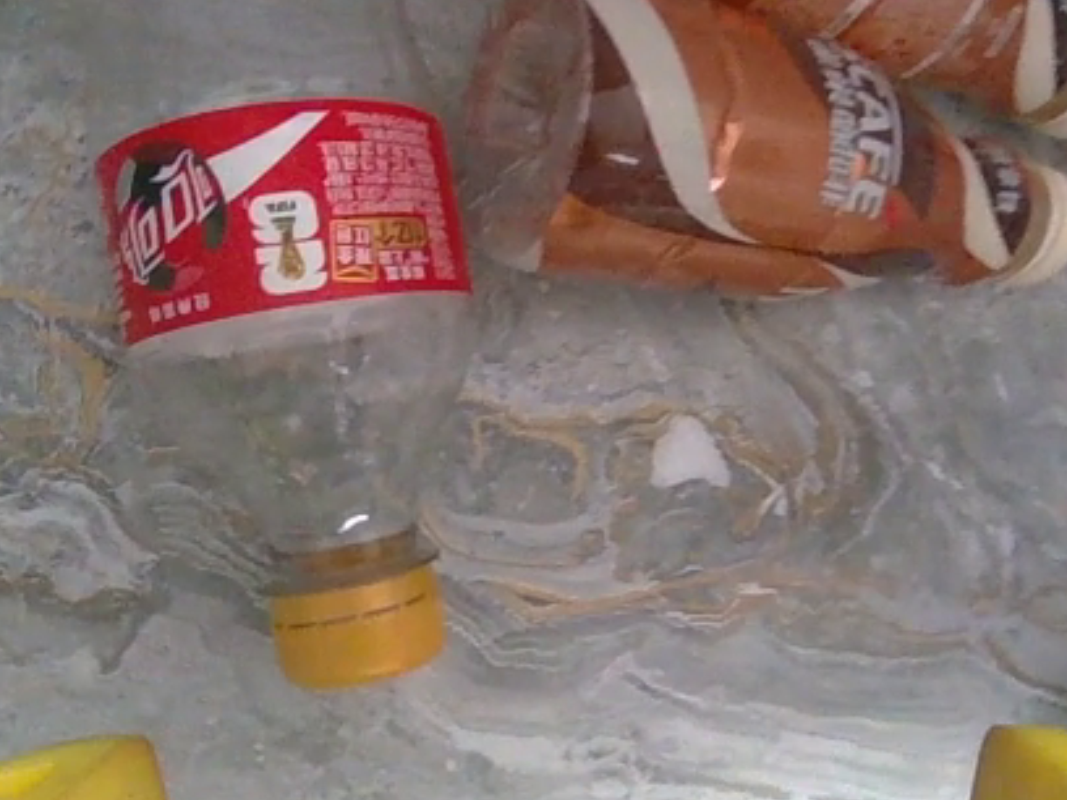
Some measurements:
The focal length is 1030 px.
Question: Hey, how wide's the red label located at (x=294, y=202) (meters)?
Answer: Looks like 0.031 meters.

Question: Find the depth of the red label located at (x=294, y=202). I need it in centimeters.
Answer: Its depth is about 15.6 centimeters.

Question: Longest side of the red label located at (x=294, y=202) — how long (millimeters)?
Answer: Estimated 56 millimeters.

